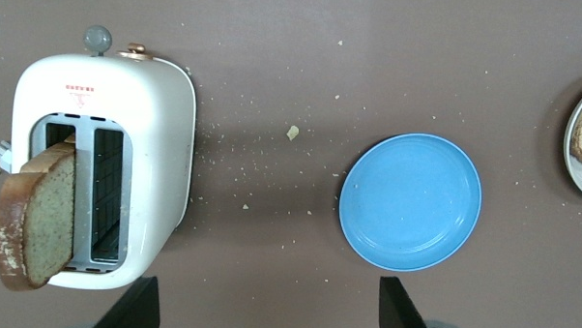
### If the gripper was sweeping leftward in the camera view to line up with the toaster and stopped now, which describes its error, overshot or stopped short?
stopped short

### If an object at the centre and the toaster were listed from right to left, would the toaster be listed before or after the centre object?
after

